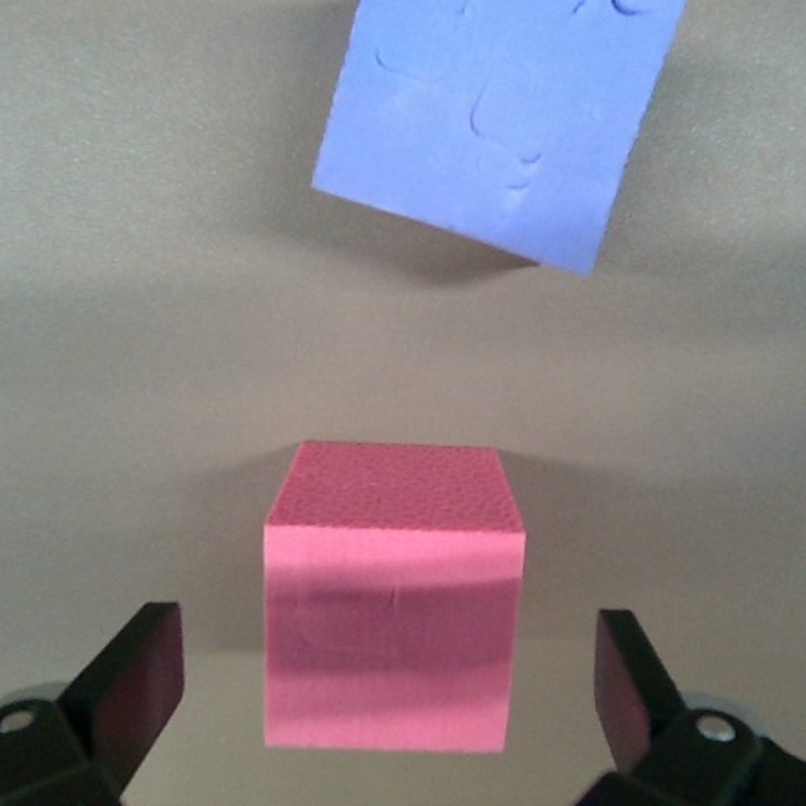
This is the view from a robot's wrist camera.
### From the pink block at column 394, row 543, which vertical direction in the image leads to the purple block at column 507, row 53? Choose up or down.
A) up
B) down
A

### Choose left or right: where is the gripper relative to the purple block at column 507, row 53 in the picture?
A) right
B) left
B

